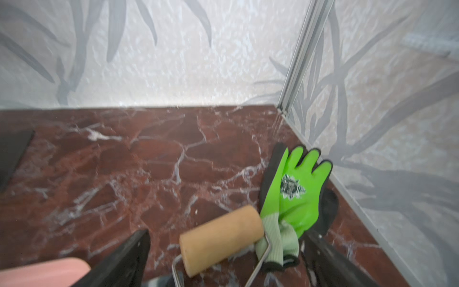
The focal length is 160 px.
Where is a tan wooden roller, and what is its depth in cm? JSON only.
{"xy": [221, 238], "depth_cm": 17.8}
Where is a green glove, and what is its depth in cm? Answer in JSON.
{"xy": [296, 188], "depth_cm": 25.6}
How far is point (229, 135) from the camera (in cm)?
35.9
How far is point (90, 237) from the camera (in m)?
0.20
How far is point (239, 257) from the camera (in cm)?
19.9
